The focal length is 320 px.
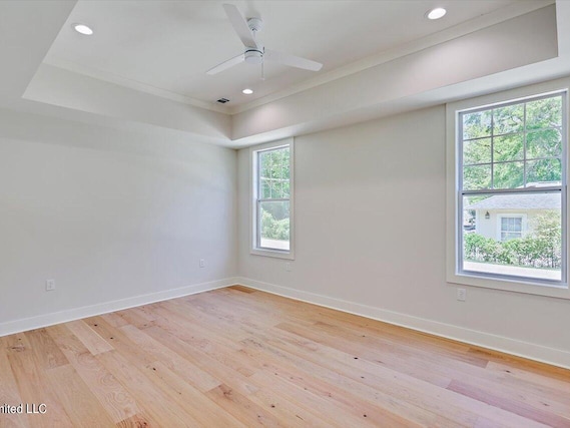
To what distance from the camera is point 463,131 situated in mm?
3190

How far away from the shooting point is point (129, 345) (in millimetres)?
3000

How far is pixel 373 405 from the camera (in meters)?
2.11

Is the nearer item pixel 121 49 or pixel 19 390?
pixel 19 390

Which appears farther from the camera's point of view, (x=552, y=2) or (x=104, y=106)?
(x=104, y=106)

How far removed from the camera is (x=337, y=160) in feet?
13.6

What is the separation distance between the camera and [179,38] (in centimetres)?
281

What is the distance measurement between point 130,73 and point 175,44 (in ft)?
3.01

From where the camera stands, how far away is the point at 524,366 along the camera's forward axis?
8.63ft

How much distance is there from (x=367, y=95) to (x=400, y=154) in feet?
2.51

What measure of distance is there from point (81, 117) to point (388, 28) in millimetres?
3355

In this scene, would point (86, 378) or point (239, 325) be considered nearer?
point (86, 378)

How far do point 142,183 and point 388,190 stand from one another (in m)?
3.21

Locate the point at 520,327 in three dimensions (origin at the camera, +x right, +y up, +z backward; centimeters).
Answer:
(207, -100, -283)

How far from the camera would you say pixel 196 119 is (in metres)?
4.39

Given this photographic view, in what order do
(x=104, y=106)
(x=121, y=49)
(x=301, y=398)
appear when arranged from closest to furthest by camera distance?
1. (x=301, y=398)
2. (x=121, y=49)
3. (x=104, y=106)

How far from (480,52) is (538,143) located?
3.13 feet

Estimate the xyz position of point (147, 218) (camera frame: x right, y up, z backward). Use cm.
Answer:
(-191, -6, -439)

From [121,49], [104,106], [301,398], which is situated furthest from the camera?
[104,106]

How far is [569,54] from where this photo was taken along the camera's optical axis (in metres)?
2.25

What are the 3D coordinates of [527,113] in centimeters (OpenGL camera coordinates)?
(215, 89, -285)

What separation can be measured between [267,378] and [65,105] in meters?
3.29

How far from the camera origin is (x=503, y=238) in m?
3.00
